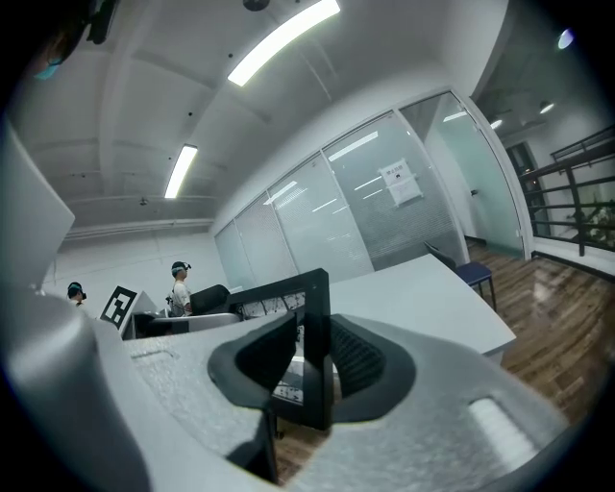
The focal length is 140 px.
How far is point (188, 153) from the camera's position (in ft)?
3.633

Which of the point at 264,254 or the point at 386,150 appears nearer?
the point at 386,150

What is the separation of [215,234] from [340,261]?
188.0cm

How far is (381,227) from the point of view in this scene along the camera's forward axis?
1.203m

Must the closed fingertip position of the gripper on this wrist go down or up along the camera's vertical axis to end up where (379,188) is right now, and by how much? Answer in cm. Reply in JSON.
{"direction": "up", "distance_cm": 52.9}

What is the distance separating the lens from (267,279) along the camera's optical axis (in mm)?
1674

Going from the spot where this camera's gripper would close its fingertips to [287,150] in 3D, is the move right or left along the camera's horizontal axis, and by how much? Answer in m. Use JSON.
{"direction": "left", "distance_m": 0.216}

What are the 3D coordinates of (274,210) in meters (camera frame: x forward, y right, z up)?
(1.510, -0.367, 0.345)

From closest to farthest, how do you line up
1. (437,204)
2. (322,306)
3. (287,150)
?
(322,306) → (437,204) → (287,150)

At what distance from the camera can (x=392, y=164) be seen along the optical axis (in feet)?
3.553

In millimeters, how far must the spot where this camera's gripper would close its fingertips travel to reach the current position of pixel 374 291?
436

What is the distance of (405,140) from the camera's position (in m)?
1.003

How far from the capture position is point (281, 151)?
1417mm

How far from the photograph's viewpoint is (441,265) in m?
0.377

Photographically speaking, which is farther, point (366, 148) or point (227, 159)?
point (227, 159)

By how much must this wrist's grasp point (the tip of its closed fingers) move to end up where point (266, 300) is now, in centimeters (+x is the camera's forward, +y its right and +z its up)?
(3.4, -3.6, -0.6)

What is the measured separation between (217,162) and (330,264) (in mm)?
2023

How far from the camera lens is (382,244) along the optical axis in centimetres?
121.8

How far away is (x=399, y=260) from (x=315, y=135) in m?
1.457

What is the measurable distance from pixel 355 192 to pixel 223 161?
5.890 ft

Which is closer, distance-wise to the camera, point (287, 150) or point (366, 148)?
point (366, 148)

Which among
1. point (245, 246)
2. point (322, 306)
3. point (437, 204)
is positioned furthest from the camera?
point (245, 246)

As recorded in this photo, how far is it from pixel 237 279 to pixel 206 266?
0.782 metres

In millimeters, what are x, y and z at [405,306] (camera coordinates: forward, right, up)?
(319, 253, -164)

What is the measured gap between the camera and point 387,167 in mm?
1100

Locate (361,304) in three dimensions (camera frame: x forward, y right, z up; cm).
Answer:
(42.7, 16.9, -19.4)

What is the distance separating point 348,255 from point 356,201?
0.496 meters
